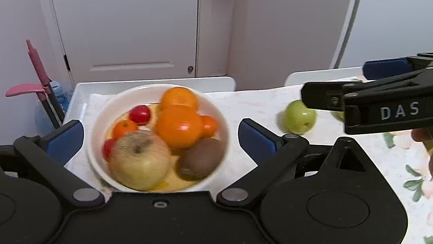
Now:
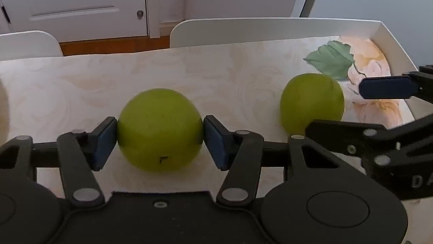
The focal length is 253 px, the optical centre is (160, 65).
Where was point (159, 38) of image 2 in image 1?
hidden
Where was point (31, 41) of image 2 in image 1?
[220, 83]
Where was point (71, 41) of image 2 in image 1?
hidden
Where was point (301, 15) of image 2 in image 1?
[334, 67]
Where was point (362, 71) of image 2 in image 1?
hidden
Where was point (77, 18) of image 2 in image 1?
[134, 71]
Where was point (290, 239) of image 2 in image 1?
on the gripper
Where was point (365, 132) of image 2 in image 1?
on the gripper
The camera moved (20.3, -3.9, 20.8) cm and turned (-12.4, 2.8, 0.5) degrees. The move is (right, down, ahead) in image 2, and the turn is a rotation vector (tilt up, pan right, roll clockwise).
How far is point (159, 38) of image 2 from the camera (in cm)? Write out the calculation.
Same point in image 1: hidden, so can't triangulate
Depth by eye ≈ 135.8 cm
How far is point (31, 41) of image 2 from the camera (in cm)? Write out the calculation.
Same point in image 1: (220, 83)
Lens distortion: too large to triangulate
Depth by eye ≈ 21.4 cm
